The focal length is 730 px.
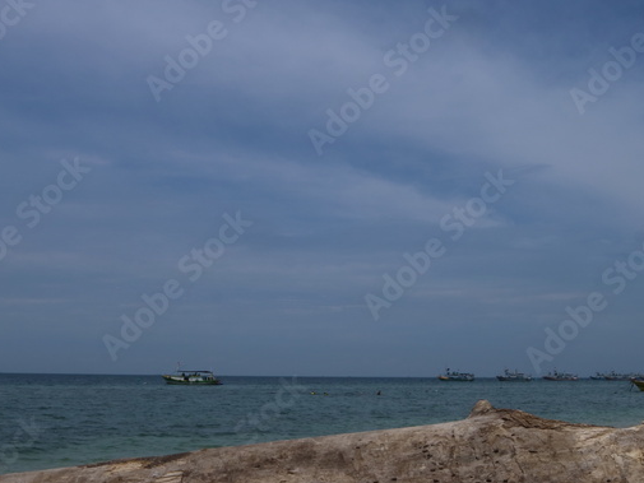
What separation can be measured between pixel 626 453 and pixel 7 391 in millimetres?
56889

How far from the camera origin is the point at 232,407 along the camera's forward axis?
129 feet

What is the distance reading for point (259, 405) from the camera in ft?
137

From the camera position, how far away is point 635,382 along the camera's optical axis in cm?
6763

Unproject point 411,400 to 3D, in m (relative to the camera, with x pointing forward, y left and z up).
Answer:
(50.61, -6.23, -11.30)

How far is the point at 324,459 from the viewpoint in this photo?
17.6 feet

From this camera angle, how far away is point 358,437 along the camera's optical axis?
18.2ft

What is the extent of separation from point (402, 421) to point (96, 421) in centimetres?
1215

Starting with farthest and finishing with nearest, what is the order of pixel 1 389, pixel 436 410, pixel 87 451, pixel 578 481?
pixel 1 389 > pixel 436 410 > pixel 87 451 > pixel 578 481

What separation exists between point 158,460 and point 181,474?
0.33 m

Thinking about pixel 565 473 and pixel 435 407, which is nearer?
pixel 565 473

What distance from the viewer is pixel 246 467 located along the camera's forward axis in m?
5.41

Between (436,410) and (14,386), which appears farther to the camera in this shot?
(14,386)

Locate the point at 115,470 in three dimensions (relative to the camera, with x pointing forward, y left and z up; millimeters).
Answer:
(5571, 1633, -1821)

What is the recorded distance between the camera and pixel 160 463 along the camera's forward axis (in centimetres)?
563

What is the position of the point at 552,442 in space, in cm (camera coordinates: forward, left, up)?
(521, -166, -146)

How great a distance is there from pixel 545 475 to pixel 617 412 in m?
31.3

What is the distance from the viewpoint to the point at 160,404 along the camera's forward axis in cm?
3940

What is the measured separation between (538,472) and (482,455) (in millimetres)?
391

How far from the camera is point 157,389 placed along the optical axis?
68406 mm

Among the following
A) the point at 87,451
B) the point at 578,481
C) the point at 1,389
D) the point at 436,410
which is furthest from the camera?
the point at 1,389

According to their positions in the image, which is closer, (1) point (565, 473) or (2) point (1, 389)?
(1) point (565, 473)

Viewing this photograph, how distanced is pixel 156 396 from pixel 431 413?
2217 cm
